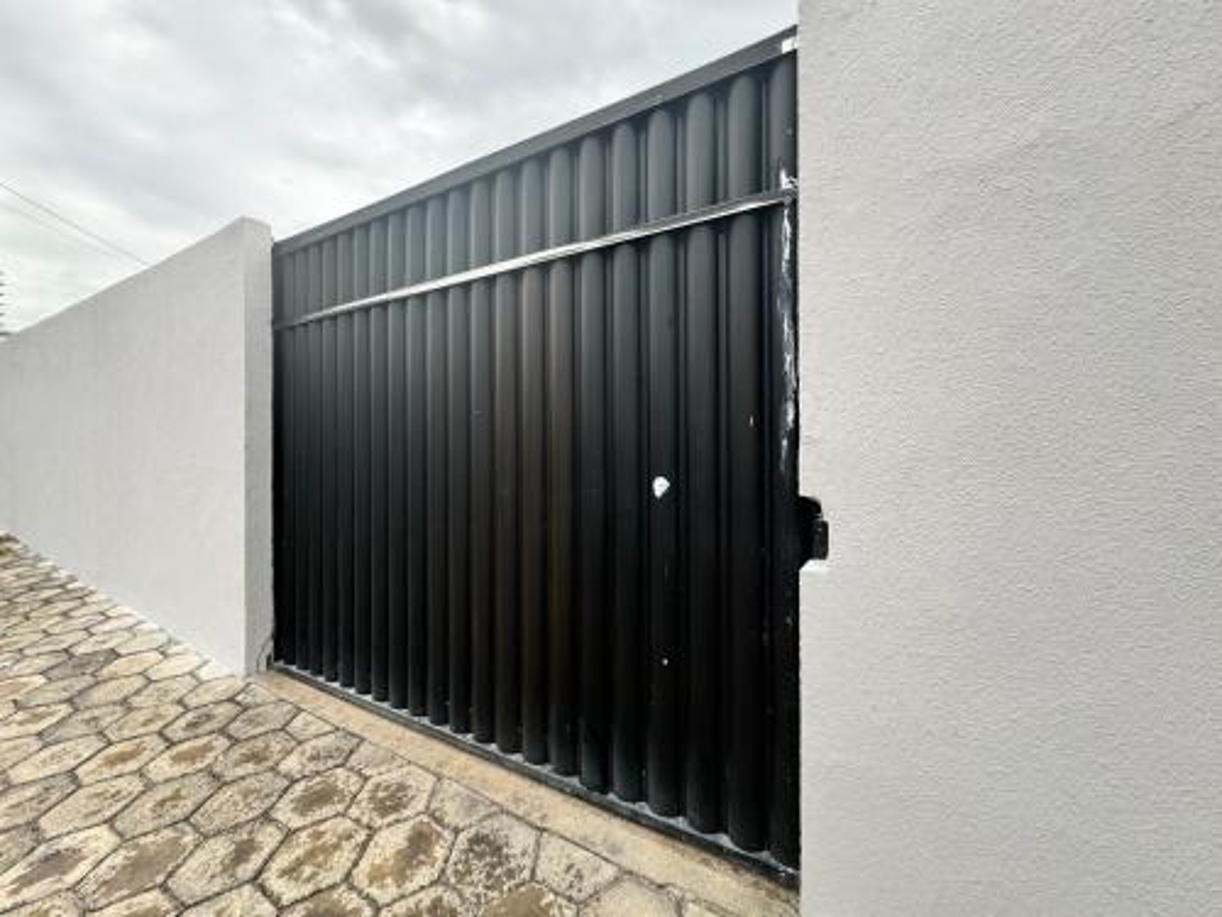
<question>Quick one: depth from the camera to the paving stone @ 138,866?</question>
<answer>Approx. 108.0 cm.</answer>
